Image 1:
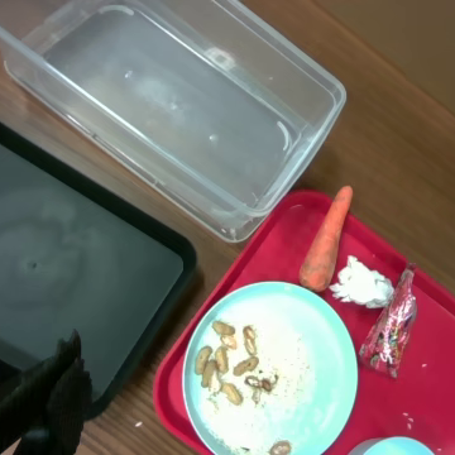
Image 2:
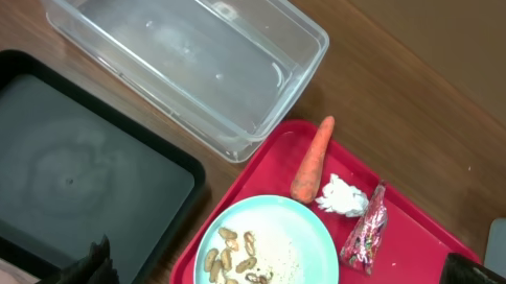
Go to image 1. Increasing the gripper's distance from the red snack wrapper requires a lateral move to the left.
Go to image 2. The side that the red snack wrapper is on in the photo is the right.
